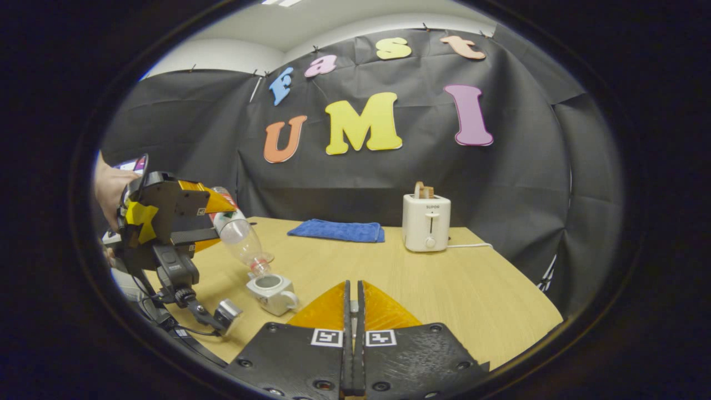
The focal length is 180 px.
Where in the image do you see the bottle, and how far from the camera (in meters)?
[239,236], 0.238 meters

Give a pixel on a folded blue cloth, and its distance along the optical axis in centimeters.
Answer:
(336, 230), 70.1 centimeters

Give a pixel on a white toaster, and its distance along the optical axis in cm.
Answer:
(426, 222), 46.0 cm

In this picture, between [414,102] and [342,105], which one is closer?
[414,102]

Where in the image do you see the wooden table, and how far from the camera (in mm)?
[472, 289], 276 mm

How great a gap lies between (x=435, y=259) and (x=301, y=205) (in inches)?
29.07

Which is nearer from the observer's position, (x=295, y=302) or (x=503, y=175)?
(x=295, y=302)

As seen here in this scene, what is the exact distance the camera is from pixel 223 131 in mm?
1034

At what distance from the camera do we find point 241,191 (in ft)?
3.917

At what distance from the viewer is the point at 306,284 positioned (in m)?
0.345

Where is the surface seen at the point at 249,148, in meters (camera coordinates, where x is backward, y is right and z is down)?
(-1.103, -0.761, -0.583)

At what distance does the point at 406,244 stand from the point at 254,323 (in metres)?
0.449

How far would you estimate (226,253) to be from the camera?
1.554 ft

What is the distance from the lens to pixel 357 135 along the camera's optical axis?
742mm

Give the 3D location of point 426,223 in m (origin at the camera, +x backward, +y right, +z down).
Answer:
(-0.459, 0.197, 0.017)

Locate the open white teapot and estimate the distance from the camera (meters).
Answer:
(271, 291), 0.213 meters

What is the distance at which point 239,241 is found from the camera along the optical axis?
236 mm

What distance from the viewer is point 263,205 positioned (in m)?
1.101

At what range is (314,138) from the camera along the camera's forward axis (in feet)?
2.827

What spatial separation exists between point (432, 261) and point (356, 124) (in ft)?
2.313

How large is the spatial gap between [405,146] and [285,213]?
2.498 feet
